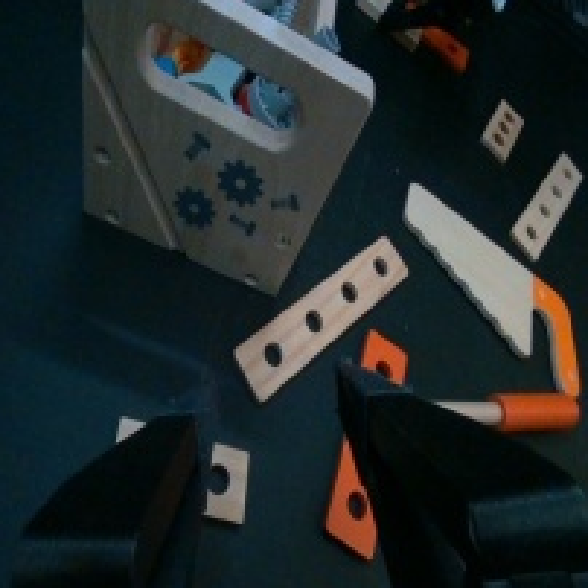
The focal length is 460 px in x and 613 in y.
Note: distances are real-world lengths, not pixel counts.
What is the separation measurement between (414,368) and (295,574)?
147 mm

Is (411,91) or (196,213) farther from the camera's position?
(411,91)

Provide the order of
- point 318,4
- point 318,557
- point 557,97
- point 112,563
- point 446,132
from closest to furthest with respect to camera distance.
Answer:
point 112,563
point 318,557
point 318,4
point 446,132
point 557,97

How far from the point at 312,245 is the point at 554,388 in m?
0.228

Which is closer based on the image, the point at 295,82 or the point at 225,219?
the point at 295,82

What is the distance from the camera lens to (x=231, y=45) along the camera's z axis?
0.201 m

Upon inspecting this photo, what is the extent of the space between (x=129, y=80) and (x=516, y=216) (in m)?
0.382

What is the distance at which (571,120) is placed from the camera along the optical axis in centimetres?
56.9

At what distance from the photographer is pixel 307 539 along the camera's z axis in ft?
0.880

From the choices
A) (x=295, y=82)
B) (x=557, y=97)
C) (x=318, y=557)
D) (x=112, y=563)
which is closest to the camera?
(x=112, y=563)

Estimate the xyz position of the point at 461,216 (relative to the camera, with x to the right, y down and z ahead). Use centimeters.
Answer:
(15.2, -5.3, 42.7)

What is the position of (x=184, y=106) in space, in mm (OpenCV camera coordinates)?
(-54, -70, 226)

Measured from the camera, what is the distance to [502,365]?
380 millimetres

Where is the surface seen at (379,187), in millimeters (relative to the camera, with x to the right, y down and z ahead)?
(73, -68, 399)

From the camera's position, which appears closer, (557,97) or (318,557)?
(318,557)

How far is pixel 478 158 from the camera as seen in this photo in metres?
0.469

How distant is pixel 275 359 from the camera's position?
0.990ft

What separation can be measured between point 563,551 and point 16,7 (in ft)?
1.302

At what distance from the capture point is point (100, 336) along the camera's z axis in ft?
0.866

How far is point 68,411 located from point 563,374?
386mm

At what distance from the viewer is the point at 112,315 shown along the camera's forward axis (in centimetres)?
27.1

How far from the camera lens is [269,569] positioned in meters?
0.254

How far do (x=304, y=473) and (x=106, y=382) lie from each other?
126mm
